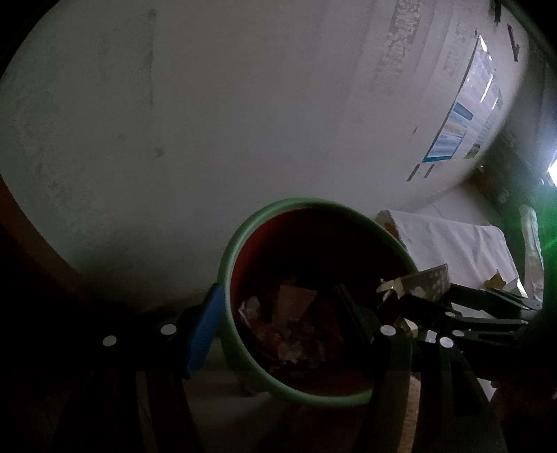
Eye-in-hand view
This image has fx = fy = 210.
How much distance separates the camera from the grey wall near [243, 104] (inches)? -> Roughly 8.8 in.
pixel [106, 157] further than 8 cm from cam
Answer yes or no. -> Yes.
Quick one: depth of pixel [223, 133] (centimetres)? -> Roughly 24.5 cm.
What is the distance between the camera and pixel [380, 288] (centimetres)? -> Roughly 14.3 cm.
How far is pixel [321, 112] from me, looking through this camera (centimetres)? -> Roughly 28.6 cm.
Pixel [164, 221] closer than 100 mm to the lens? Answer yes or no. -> No.
